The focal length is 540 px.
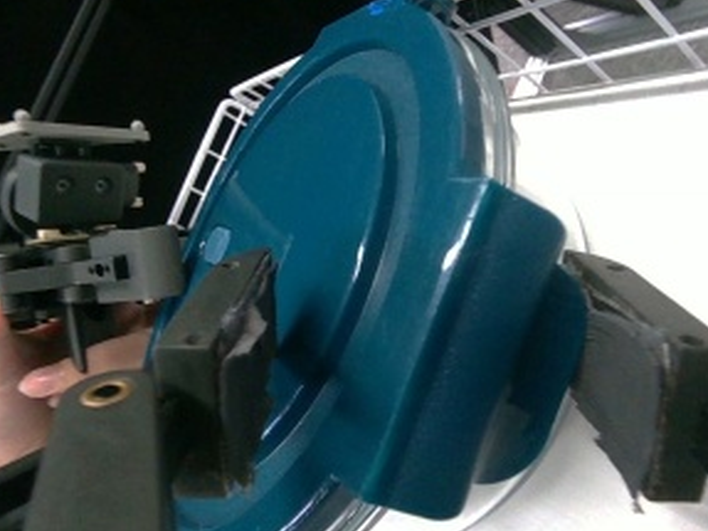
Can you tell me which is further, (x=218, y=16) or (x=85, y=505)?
(x=218, y=16)

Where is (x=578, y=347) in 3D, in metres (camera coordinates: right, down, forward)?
(0.036, 0.013, 0.084)

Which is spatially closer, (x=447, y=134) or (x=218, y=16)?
(x=447, y=134)

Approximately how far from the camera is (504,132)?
3.07 inches

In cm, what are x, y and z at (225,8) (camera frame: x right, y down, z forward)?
(-26.1, -52.4, 109.3)

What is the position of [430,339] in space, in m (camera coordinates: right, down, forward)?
(0.009, 0.009, 0.064)

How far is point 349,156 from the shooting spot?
9.6cm

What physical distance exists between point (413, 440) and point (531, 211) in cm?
3.2

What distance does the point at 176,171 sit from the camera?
43.70 inches

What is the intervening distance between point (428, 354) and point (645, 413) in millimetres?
31

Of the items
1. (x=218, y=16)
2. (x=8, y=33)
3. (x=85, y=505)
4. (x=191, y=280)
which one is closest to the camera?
(x=85, y=505)

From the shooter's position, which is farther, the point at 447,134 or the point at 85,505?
the point at 447,134

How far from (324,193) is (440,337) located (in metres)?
0.04

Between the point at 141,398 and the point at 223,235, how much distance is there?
11.1 centimetres

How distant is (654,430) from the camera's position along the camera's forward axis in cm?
6.7

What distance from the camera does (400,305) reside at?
0.228 feet

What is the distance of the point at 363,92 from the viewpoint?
9.9 centimetres

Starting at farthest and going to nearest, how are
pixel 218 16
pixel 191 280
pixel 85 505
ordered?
pixel 218 16 → pixel 191 280 → pixel 85 505

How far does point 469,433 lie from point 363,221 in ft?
0.11

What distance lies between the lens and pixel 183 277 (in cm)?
18.0

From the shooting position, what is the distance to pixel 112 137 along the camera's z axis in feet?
0.86

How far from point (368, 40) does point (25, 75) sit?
1.05 meters

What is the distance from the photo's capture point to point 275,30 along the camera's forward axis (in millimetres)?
1164
